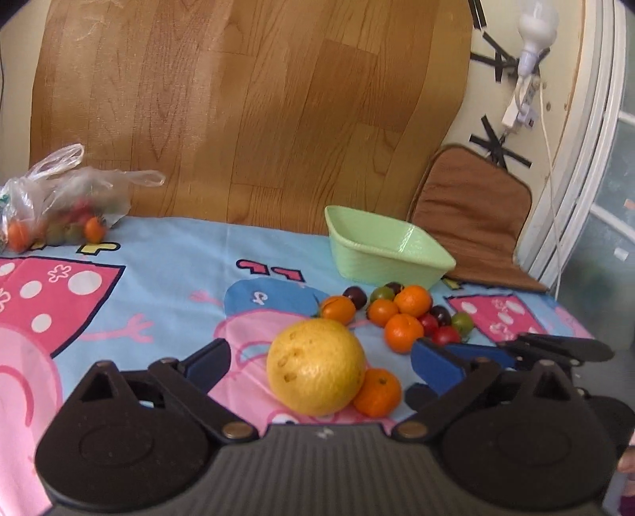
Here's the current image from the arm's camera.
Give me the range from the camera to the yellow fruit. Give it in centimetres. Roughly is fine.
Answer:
16cm
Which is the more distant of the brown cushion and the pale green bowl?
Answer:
The brown cushion
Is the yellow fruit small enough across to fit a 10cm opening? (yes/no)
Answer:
Yes
